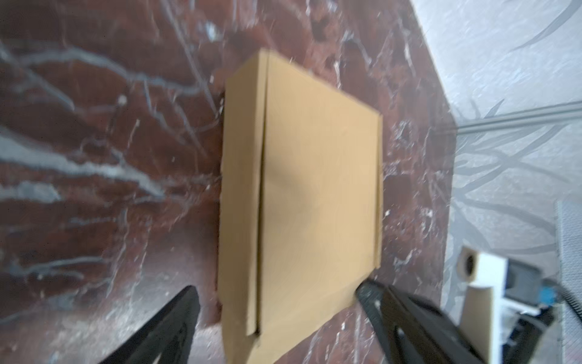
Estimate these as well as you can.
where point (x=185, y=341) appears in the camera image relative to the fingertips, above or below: below
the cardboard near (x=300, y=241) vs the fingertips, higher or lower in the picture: higher
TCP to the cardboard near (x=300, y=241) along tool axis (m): 0.05
